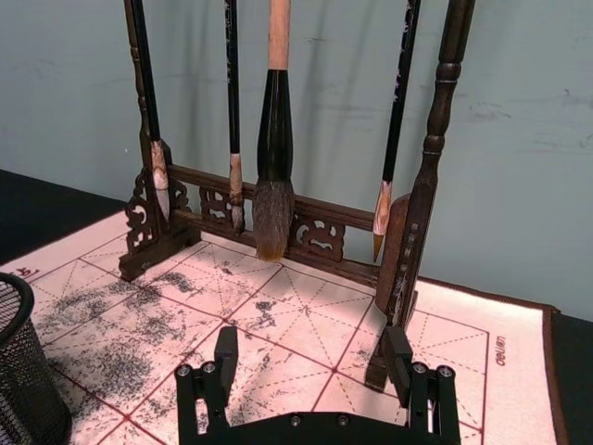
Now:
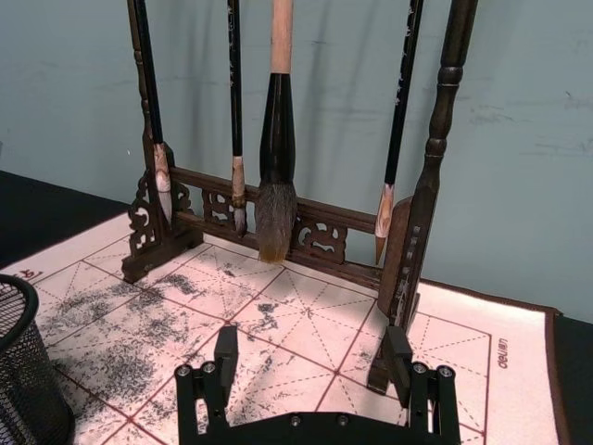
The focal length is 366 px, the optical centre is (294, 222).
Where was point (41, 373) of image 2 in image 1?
[37, 371]
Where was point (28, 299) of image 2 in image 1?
[23, 297]
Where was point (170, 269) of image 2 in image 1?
[168, 267]
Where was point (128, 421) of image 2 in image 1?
[125, 419]
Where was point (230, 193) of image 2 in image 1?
[227, 190]
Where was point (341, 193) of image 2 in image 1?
[339, 190]
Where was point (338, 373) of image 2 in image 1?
[336, 370]
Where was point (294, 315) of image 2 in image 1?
[292, 313]
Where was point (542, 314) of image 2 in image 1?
[540, 312]
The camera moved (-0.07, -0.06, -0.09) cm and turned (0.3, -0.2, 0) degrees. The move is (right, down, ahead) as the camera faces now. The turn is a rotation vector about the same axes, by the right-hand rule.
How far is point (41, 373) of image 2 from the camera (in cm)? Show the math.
Match in image 1: (37, 371)
Lens distortion: small
Without the rotation = (37, 371) rotated by (-0.3, 0.2, 0) degrees = (38, 373)
Disparity in x = 38 − 41 = -3 px, too small to triangulate
Estimated depth ≈ 19.4 cm
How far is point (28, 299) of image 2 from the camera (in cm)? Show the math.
Match in image 1: (23, 297)
Lens distortion: small
Without the rotation = (23, 297) rotated by (-0.3, 0.2, 0) degrees = (25, 299)
Disparity in x = 25 − 28 = -3 px, too small to triangulate
Estimated depth ≈ 18.8 cm
